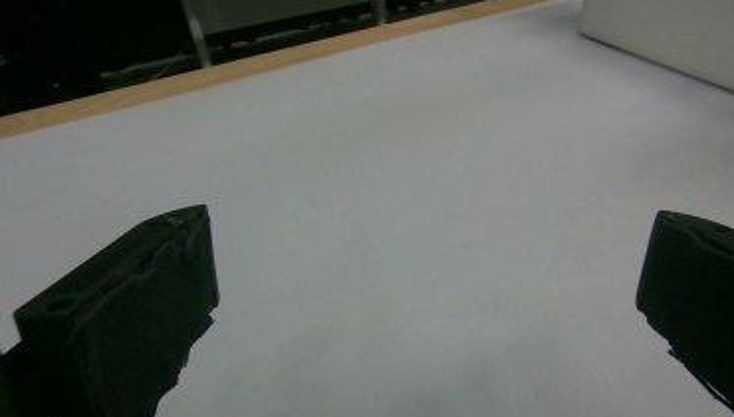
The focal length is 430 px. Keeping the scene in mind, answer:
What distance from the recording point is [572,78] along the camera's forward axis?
1.249 ft

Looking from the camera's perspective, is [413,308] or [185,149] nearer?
[413,308]

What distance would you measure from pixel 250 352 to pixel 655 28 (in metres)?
0.429

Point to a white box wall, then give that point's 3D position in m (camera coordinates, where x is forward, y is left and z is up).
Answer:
(703,30), at (0.344, -0.280, 0.148)

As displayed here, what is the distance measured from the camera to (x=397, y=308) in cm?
20.7

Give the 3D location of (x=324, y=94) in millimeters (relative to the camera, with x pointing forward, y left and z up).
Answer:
(381, 37, 100)

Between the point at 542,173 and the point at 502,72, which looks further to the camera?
the point at 502,72

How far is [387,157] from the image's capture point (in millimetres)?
303

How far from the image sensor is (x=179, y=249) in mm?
74

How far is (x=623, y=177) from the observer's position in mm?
272

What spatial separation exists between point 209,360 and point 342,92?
258 millimetres

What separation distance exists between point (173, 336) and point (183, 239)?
1.6 centimetres

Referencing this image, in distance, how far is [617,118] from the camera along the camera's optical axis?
32.5 centimetres

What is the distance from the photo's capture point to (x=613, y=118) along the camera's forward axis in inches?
12.82

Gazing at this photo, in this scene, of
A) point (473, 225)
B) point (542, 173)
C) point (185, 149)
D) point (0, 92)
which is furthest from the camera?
point (0, 92)

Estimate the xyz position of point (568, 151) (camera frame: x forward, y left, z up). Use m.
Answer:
(0.296, -0.142, 0.040)

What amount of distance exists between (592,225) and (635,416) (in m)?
0.109

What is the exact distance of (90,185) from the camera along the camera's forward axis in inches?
11.68
